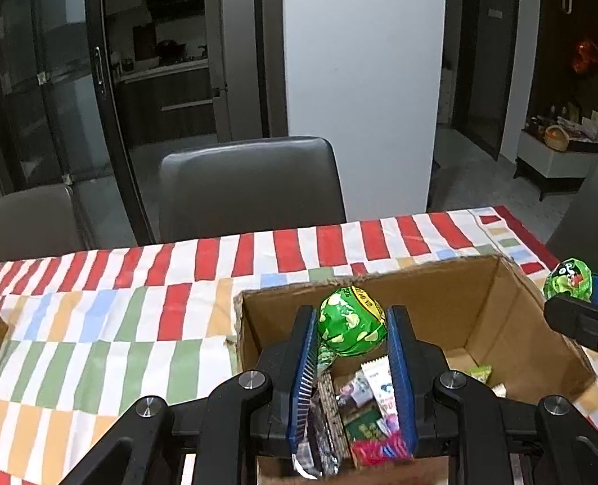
Of point (495, 232) and the green lollipop @ (351, 323), the more distant from the viewpoint is point (495, 232).
From the camera's viewpoint, the farther of point (82, 149) and point (315, 12) is point (82, 149).
The actual distance between point (189, 175) and the green lollipop @ (351, 323) is close to 62.9 cm.
Of point (189, 175) and point (512, 84), the one farther from the camera is point (512, 84).
The z-distance from the camera to point (268, 22) is 102.6 cm.
Measured in 3D, the distance from point (512, 84) to point (82, 149) is 286.4 cm.
